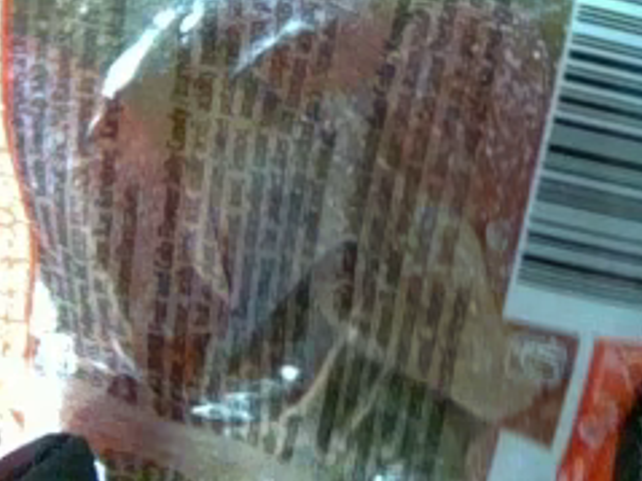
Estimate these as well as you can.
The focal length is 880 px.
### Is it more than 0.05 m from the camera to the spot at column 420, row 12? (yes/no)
yes

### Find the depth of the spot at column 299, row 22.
0.082 m

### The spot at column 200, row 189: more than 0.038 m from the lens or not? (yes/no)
yes

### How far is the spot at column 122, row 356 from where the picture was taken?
0.097 m

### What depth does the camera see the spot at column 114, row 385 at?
0.098 m

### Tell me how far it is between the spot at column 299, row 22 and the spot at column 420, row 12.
0.012 m

